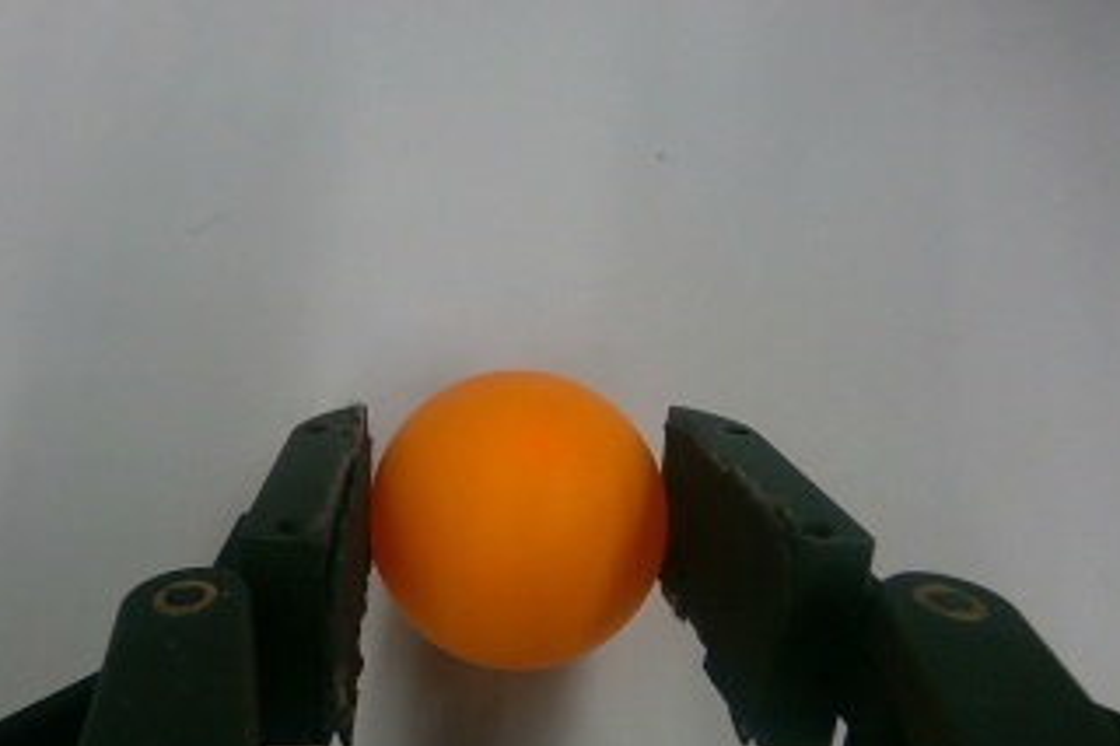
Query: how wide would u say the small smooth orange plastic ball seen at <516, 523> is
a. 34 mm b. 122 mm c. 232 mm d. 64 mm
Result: a. 34 mm
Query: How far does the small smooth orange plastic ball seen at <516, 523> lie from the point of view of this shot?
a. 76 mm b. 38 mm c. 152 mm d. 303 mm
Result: a. 76 mm
